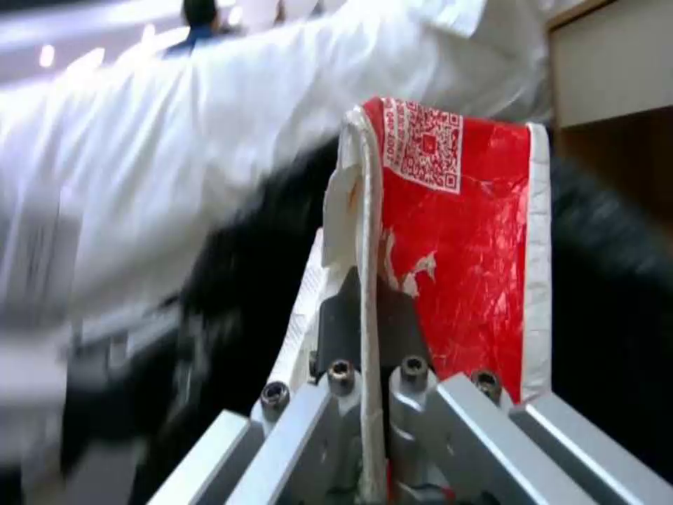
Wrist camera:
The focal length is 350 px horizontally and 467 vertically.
What is the Euclidean distance between point 171,219 and point 370,55? Measure in centimetres. A rough figure will do. Number only.
=> 37
Point 282,71 or point 123,132, farther from camera?
=> point 282,71
Identify the one closer to the camera: point 169,106 or point 503,92.
=> point 169,106
I want the depth gap: how far behind point 29,247 is point 370,55? Measure in centimetres. A rough figure will do. Number only.
=> 15
Could you estimate how far point 171,219 is from the camera? Measure in centimetres. A rough figure will do. Number only.
=> 48
Checking: how far is point 169,106 from point 29,247? Measure in centimetres. A rough figure will do. Number only.
=> 21
